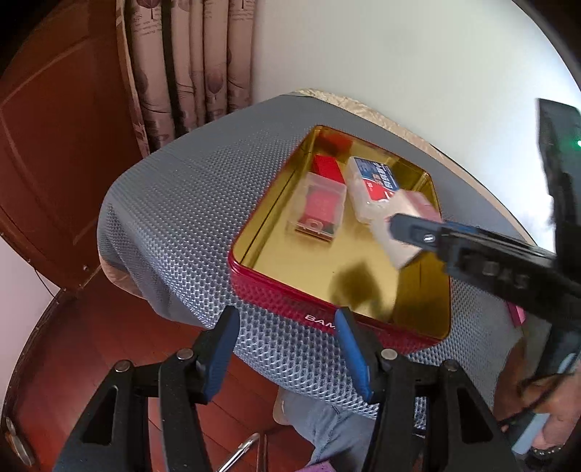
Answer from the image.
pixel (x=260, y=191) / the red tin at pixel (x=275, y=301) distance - 0.150m.
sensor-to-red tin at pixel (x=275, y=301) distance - 0.165m.
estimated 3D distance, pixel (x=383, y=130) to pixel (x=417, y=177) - 0.238m.
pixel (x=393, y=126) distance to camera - 0.450m.
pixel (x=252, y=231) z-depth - 0.185m.
